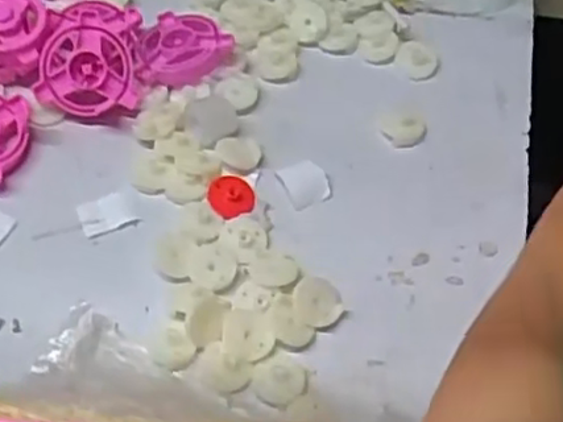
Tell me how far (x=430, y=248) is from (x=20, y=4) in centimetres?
25.6

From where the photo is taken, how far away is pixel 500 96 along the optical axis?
44.9cm

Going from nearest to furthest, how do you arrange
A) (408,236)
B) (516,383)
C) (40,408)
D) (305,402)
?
(516,383) → (40,408) → (305,402) → (408,236)

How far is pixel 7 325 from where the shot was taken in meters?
0.367

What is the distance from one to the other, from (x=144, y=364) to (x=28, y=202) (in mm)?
108

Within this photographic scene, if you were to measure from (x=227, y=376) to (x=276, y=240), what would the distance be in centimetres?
7.4

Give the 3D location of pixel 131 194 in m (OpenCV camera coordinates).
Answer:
(-0.077, -0.008, 0.408)

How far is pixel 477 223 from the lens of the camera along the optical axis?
0.405 m

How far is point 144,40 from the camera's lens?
459mm

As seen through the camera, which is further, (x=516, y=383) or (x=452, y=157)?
(x=452, y=157)

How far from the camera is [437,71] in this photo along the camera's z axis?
458mm

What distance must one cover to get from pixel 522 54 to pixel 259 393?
9.89 inches

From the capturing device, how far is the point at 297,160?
0.421 m

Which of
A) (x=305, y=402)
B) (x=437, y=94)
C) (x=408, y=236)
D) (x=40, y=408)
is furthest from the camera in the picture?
(x=437, y=94)

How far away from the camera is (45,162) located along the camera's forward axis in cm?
41.7

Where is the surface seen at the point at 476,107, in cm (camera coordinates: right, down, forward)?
(10.6, -5.6, 44.6)

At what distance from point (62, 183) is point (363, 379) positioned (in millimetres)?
179

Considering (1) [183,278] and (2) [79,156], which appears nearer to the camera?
(1) [183,278]

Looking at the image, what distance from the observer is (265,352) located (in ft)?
1.187

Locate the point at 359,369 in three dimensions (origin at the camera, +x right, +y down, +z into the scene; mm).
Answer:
(35, 71, 364)

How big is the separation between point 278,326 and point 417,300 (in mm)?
68

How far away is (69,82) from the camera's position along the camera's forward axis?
16.52 inches

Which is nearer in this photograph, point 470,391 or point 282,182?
point 470,391
